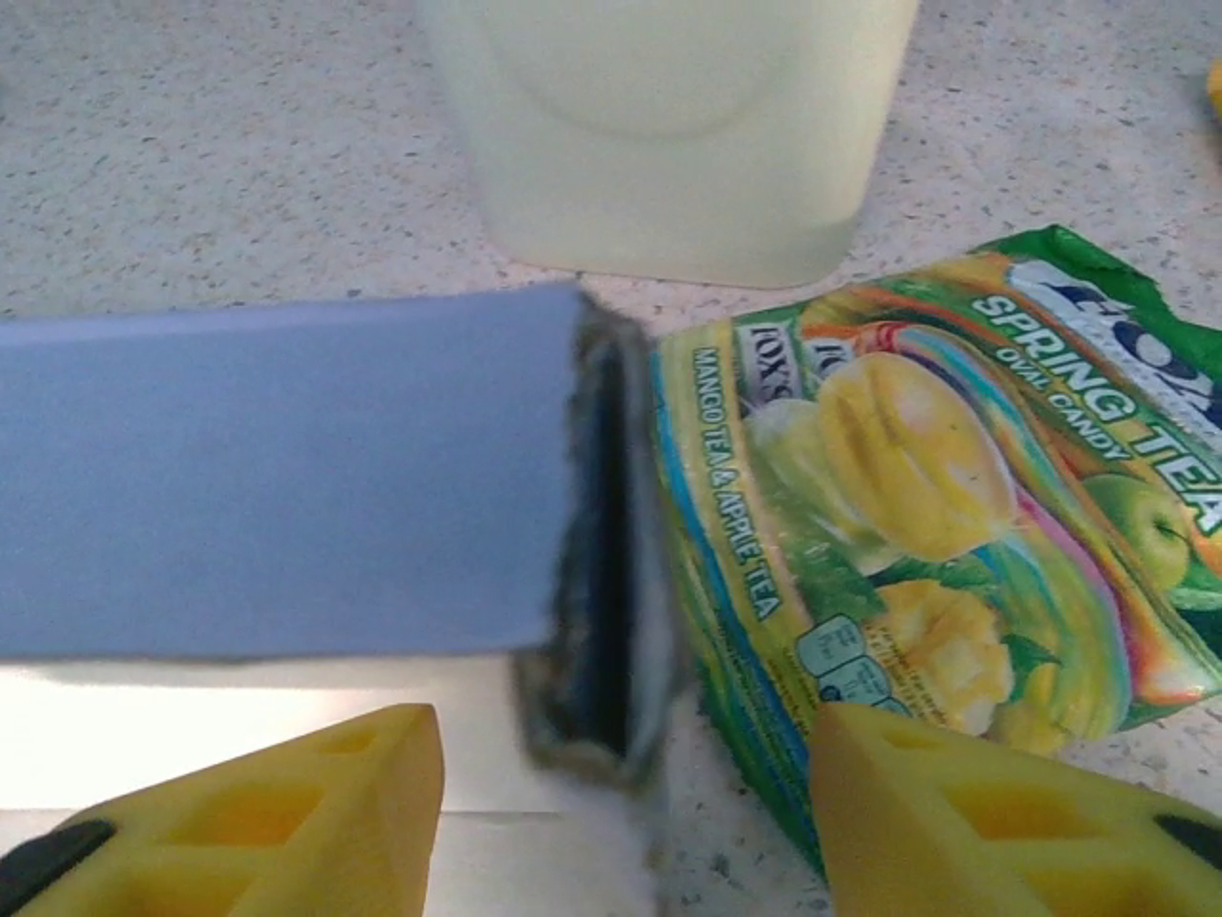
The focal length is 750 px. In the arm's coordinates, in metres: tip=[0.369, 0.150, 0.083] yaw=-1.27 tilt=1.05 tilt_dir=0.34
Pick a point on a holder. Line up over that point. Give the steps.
Holder: pixel (669, 115)
Where the gripper would land: (647, 828)
Gap right in the picture ~ 0.012 m
Gap up in the picture ~ 0.147 m
Picture right, in the arm's axes = (cos(yaw), sin(yaw)) = (cos(-1.27), sin(-1.27)) = (0.296, -0.955)
Picture up, in the arm's axes = (-sin(yaw), cos(yaw)) = (0.955, 0.296)
Move = gap right * picture right + gap up * picture up = 0.012 * (0.296, -0.955) + 0.147 * (0.955, 0.296) = (0.144, 0.032) m
Target = tip + move = (0.369, 0.150) + (0.144, 0.032) = (0.513, 0.182) m
Distance to move = sqrt(0.144**2 + 0.032**2) = 0.148 m
Lined up before the move (within 0.02 m)? 0.148 >= 0.02, so no
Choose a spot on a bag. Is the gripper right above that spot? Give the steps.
Bag: pixel (936, 516)
Where the gripper would land: (647, 828)
Gap right in the picture ~ 0.059 m
Gap up in the picture ~ 0.049 m
Picture right, in the arm's axes = (cos(yaw), sin(yaw)) = (cos(-1.27), sin(-1.27)) = (0.296, -0.955)
Picture up, in the arm's axes = (-sin(yaw), cos(yaw)) = (0.955, 0.296)
Move = gap right * picture right + gap up * picture up = 0.059 * (0.296, -0.955) + 0.049 * (0.955, 0.296) = (0.064, -0.042) m
Target = tip + move = (0.369, 0.150) + (0.064, -0.042) = (0.433, 0.108) m
Distance to move = sqrt(0.064**2 + (-0.042)**2) = 0.077 m
Lined up (within 0.02 m)? 0.077 >= 0.02, so no
